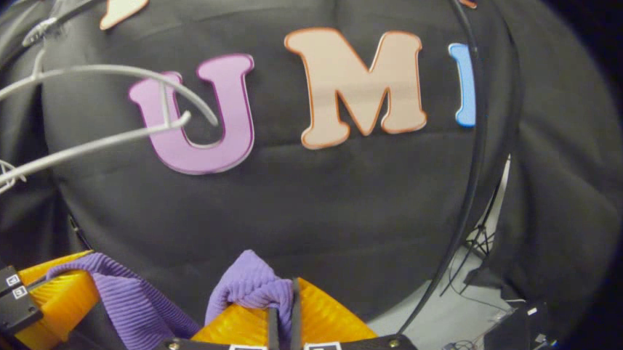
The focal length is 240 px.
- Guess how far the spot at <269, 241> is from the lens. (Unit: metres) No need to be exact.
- 0.59 metres.
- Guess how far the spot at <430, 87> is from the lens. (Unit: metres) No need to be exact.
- 0.53 metres.
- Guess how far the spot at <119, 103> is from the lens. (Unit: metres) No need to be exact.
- 0.40 metres.
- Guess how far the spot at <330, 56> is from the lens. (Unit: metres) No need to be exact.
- 0.44 metres.
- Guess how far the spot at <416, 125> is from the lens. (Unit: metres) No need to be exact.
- 0.56 metres.
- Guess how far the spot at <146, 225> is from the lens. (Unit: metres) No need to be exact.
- 0.49 metres.
